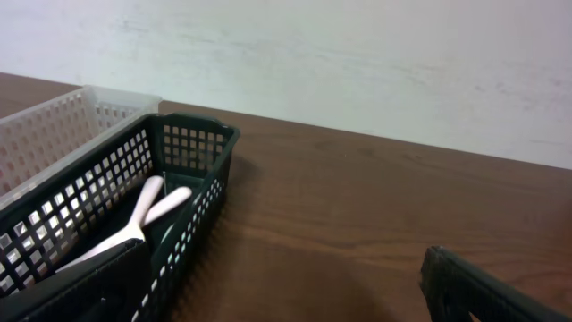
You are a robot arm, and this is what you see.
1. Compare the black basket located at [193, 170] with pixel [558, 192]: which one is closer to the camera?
the black basket located at [193, 170]
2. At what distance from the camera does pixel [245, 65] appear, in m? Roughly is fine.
0.57m or so.
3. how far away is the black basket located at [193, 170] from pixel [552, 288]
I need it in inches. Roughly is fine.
Looks like 18in.
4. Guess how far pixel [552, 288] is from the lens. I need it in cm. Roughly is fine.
32cm from the camera.
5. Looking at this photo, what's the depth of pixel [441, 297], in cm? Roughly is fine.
Roughly 8cm from the viewpoint.
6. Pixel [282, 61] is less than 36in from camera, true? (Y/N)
Y
